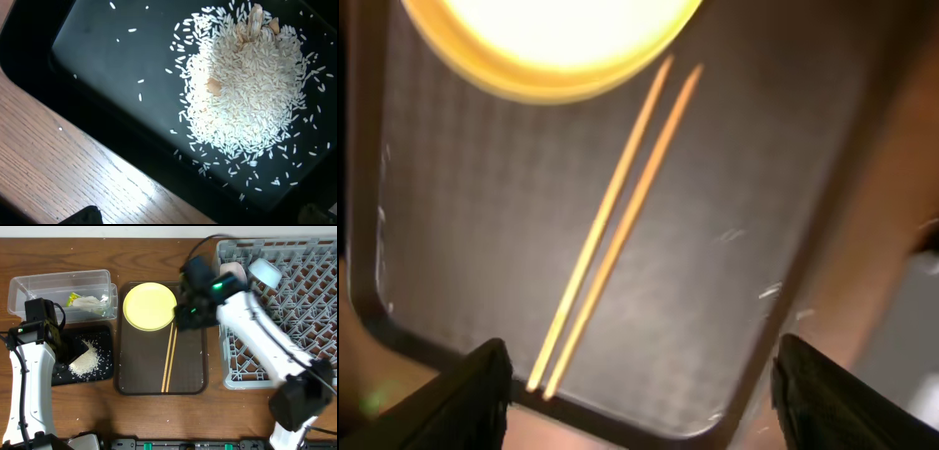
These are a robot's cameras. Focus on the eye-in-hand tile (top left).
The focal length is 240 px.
Query: Report the black tray at [72, 66]'s offset above or below the gripper's aim line in the end effector's frame.
Result: 0.034 meters up.
Query: At what distance from the camera does the black tray at [72, 66] appear?
Result: It's 0.205 meters away.
Query: For alignment with the black tray at [72, 66], what lateral step should the arm take?
Result: Around 0.109 meters left.
